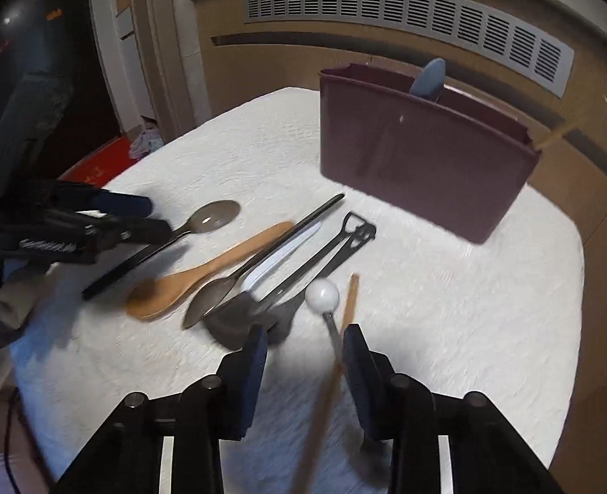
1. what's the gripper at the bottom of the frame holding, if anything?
nothing, jaws are open
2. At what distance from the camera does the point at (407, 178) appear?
8.0 inches
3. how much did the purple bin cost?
can't tell from the photo
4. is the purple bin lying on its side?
no, it's upright
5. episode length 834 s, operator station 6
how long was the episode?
834 s
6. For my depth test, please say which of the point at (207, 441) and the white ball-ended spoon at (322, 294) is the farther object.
The white ball-ended spoon at (322, 294)
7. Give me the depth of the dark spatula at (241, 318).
5.9 inches
